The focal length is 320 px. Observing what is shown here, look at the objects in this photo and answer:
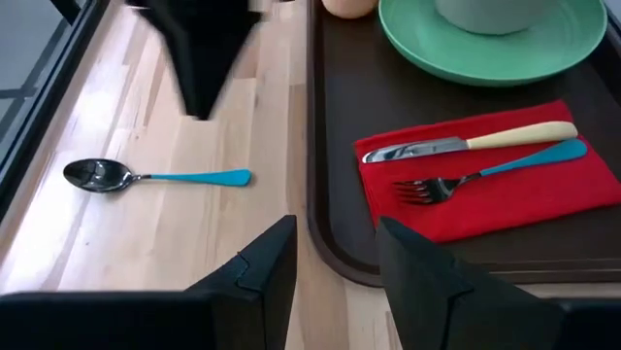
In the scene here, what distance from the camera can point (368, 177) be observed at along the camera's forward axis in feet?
1.007

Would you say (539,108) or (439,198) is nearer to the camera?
(439,198)

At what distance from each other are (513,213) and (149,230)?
348 millimetres

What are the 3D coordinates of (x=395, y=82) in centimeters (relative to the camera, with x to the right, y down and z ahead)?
(10.0, -11.6, 37.9)

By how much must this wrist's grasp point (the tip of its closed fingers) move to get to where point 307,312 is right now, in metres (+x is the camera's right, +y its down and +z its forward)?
(-0.015, 0.094, 0.155)

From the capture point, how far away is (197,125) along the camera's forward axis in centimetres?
37.8

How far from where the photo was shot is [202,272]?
0.952 feet

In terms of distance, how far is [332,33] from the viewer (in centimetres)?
43.2

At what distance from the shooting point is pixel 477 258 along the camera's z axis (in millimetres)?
272

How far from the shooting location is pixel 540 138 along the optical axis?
311 mm

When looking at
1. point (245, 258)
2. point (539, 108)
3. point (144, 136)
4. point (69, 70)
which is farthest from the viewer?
point (69, 70)

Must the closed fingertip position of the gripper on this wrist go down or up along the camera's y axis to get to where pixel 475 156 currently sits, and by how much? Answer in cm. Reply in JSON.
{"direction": "up", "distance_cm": 4.1}

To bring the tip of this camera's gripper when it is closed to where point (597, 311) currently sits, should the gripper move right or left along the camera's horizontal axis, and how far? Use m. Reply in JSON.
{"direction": "right", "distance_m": 0.022}

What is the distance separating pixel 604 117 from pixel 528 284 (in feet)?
0.706

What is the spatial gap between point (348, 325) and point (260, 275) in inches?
8.64

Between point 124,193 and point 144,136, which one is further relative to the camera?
point 144,136

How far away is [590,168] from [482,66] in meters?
0.155

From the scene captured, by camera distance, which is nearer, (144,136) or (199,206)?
(199,206)

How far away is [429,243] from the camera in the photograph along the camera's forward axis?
83 mm

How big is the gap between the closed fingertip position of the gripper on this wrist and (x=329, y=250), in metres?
0.169

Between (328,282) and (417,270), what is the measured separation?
0.214 metres

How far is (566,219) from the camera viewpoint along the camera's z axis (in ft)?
0.922

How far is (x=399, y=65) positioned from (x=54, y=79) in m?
0.465

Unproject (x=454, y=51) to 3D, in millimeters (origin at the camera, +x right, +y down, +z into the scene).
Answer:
(174, -156, 383)

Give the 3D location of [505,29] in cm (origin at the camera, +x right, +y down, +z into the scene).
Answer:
(23.1, -17.8, 37.3)

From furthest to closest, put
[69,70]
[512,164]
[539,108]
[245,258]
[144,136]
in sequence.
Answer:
[69,70] > [144,136] > [539,108] > [512,164] > [245,258]

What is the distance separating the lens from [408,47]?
0.374 meters
